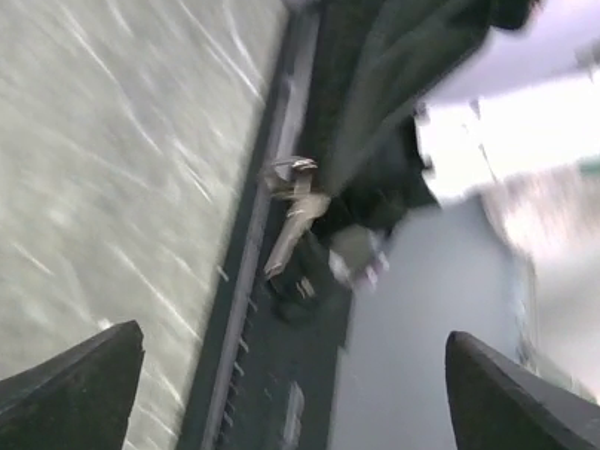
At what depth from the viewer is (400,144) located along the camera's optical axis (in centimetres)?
46.7

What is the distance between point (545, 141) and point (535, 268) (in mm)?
625

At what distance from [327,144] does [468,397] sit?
0.237 ft

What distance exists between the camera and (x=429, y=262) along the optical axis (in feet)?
2.41

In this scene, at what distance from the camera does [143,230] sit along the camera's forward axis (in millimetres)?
438

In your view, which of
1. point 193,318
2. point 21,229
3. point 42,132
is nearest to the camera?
point 21,229

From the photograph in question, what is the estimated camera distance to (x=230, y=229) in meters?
0.50

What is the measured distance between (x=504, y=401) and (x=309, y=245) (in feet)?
1.49

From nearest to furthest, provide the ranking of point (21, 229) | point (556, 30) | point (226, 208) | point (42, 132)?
point (21, 229), point (42, 132), point (226, 208), point (556, 30)

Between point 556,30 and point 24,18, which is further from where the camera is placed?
point 556,30

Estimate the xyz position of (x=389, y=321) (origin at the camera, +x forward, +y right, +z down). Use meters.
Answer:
(0.631, 0.099, 0.106)

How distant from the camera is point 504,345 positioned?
82.6 centimetres

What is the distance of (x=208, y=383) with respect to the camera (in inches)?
17.35

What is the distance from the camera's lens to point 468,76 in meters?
0.78

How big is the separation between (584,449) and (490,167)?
0.39 meters

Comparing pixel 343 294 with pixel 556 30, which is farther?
pixel 556 30

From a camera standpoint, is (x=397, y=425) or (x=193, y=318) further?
(x=397, y=425)

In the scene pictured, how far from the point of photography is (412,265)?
69.9 centimetres

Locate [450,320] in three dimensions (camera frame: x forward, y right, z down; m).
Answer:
(0.732, 0.193, 0.122)

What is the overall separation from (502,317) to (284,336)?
0.47 m

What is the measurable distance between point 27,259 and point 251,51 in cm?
32.4

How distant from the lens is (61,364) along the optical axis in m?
0.11

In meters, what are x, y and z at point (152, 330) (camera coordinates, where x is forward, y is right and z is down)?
(0.418, -0.107, 0.076)
